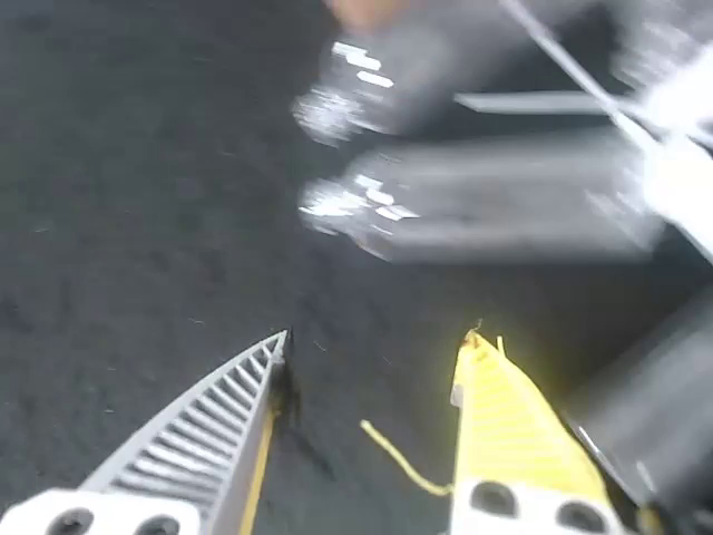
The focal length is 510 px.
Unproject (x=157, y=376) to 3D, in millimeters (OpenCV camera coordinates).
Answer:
(-85, 52, 232)

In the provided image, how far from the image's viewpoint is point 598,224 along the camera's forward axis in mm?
182

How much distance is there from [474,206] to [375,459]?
0.109 metres

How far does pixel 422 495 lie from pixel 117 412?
5.62 inches

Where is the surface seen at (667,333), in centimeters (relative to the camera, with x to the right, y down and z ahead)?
(11.4, 2.5, 17.9)

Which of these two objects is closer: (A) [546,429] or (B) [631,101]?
(A) [546,429]

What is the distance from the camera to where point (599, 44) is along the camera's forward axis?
18.3 cm

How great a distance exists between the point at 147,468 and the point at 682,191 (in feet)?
0.588

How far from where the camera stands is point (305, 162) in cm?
21.5

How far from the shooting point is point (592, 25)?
0.603 feet

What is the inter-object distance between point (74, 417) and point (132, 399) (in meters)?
0.034

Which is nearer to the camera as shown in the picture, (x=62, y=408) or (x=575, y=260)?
(x=575, y=260)

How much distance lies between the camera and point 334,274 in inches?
8.34

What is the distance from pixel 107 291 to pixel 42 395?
0.063 meters

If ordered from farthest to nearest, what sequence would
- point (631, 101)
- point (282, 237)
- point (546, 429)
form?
1. point (282, 237)
2. point (631, 101)
3. point (546, 429)

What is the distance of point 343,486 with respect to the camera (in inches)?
8.32

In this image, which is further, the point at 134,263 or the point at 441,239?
the point at 134,263

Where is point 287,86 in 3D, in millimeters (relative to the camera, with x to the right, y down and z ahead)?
(-24, -75, 218)

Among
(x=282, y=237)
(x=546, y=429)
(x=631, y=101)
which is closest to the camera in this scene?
(x=546, y=429)

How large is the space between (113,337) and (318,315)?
101mm

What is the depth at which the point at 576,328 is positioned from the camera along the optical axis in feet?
0.618

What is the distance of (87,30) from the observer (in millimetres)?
248

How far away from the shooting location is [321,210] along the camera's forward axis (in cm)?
21.3
